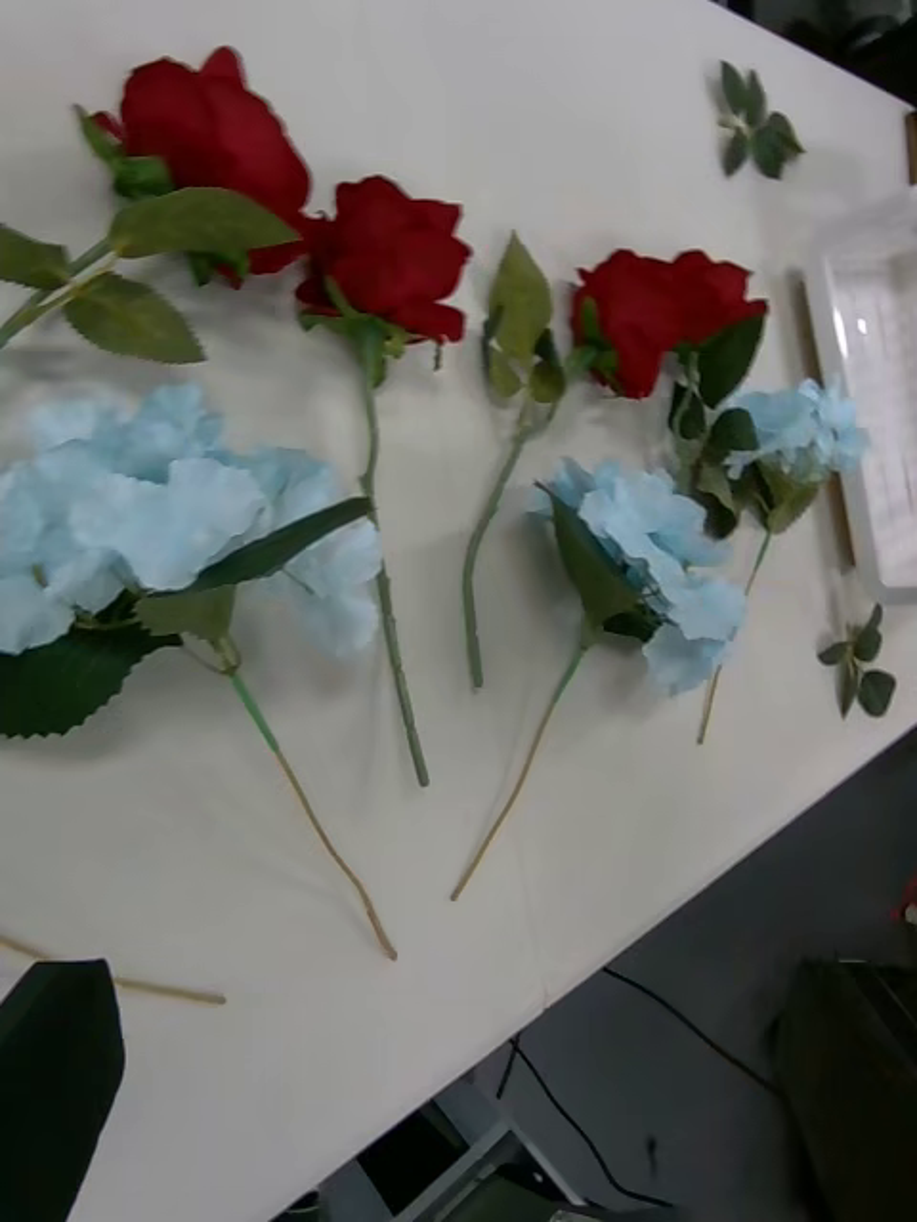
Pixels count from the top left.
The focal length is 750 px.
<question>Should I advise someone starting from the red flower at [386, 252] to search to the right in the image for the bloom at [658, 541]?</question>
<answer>yes</answer>
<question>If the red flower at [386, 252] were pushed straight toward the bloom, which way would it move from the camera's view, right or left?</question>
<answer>right</answer>
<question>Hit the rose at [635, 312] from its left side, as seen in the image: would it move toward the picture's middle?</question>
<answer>no</answer>
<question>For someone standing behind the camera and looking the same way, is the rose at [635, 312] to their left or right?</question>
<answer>right</answer>
